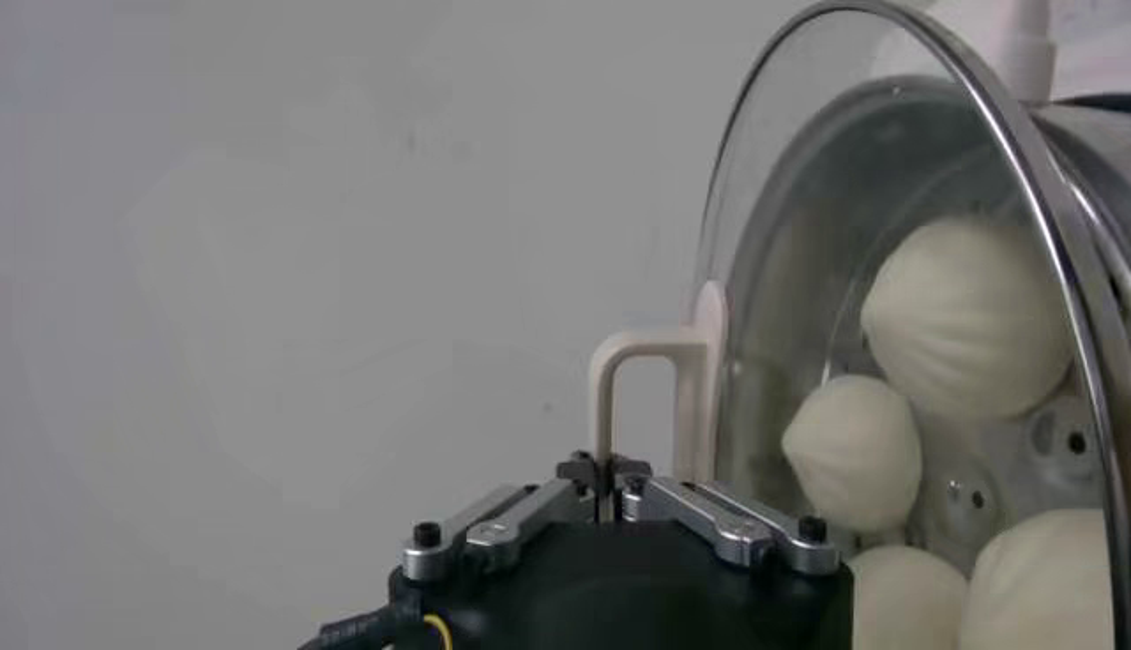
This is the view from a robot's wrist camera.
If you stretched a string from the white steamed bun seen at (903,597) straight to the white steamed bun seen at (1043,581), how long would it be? 0.090 meters.
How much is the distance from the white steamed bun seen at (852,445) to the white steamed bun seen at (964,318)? 0.091 meters.
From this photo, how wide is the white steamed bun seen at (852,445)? 0.059 meters.
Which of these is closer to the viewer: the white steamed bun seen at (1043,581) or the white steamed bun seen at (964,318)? The white steamed bun seen at (1043,581).
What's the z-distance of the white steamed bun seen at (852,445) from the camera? 0.270 meters.
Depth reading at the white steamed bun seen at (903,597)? 0.229 meters.
